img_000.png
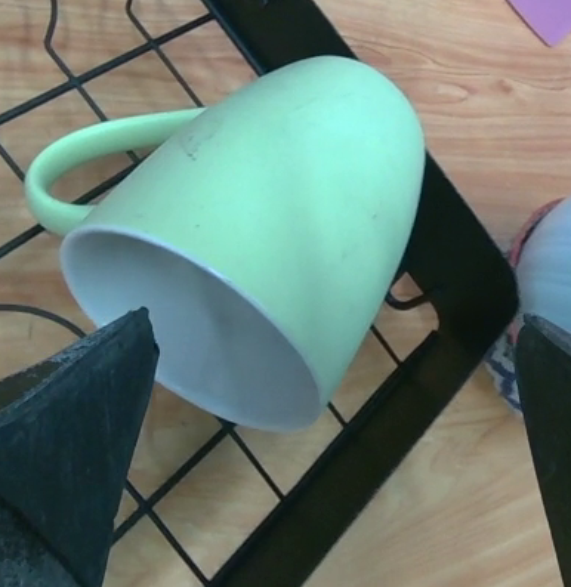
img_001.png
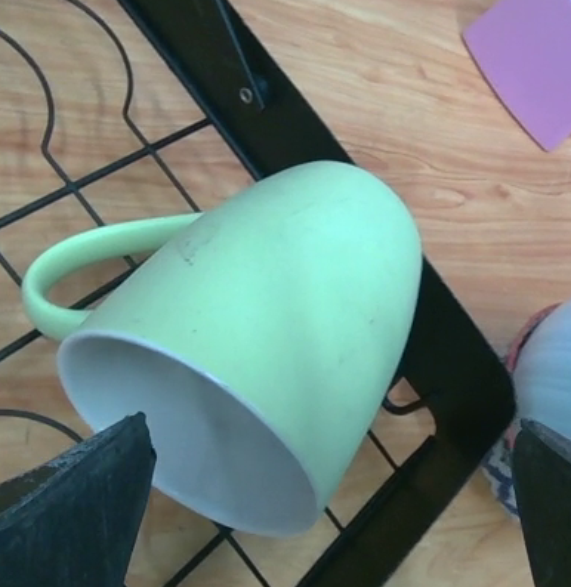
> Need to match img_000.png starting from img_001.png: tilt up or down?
Down.
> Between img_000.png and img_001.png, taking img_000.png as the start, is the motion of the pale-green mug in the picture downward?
Yes.
